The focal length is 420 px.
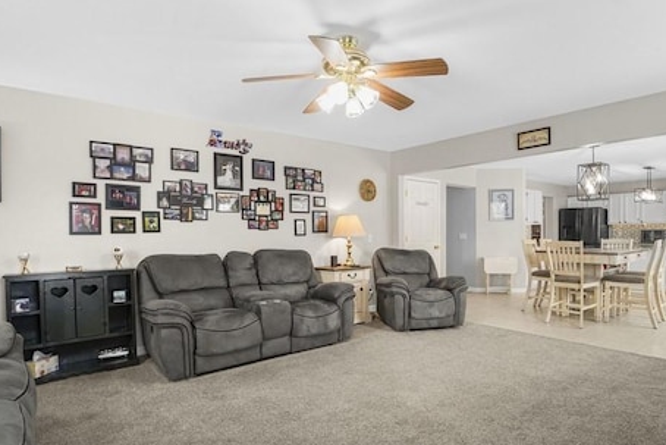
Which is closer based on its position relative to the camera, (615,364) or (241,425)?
(241,425)

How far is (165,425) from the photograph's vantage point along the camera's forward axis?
2.61 m

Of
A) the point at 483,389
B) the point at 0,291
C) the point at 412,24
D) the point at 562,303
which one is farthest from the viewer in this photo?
the point at 562,303

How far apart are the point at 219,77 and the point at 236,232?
1.93m

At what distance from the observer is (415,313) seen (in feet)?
15.7

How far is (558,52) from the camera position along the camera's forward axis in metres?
2.85

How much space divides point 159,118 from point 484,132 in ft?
11.9

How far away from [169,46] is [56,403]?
2.58m

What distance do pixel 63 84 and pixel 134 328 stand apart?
2.15 meters

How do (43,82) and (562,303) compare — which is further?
(562,303)

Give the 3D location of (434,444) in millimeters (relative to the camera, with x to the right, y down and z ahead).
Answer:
(567, 1227, 2250)

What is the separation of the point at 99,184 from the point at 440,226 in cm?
498

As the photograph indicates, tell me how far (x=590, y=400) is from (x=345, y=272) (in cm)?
298

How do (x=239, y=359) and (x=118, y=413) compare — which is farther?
(x=239, y=359)

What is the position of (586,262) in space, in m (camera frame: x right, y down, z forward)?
(3.25, 0.51, 5.21)

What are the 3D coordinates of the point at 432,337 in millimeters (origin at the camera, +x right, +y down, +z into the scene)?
(1098, 1264, 4530)

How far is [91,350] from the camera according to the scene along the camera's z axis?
153 inches

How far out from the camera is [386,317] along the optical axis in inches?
195

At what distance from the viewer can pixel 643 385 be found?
9.77 ft

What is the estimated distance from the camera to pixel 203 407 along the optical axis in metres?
2.86

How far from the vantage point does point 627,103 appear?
12.4 ft

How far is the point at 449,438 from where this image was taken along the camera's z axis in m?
2.31

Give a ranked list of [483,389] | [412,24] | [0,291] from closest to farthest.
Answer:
[412,24] < [483,389] < [0,291]
